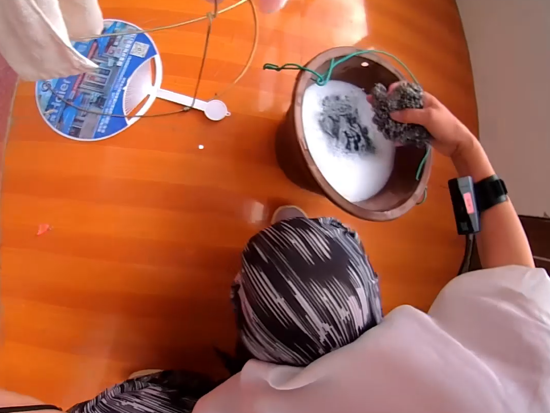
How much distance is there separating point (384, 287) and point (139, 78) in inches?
27.20

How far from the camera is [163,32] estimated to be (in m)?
0.552

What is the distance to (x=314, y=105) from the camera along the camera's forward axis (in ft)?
1.732

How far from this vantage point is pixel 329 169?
536mm

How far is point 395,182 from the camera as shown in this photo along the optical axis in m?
0.550

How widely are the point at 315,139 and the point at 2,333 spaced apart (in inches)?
29.01

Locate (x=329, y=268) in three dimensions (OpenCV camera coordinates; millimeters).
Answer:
(42, 45, 233)

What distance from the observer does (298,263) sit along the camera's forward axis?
9.16 inches

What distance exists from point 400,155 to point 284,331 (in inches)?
18.10

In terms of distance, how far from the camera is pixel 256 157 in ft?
2.082

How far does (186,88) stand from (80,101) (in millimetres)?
209

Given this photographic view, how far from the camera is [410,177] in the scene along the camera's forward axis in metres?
0.543

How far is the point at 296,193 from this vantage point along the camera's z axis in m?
0.674

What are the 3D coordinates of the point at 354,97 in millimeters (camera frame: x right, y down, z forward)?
(157, -202, 558)

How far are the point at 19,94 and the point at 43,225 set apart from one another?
0.339 meters

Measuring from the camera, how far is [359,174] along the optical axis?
1.818 ft

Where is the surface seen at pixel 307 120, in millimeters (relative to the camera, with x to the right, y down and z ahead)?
(60, -145, 524)
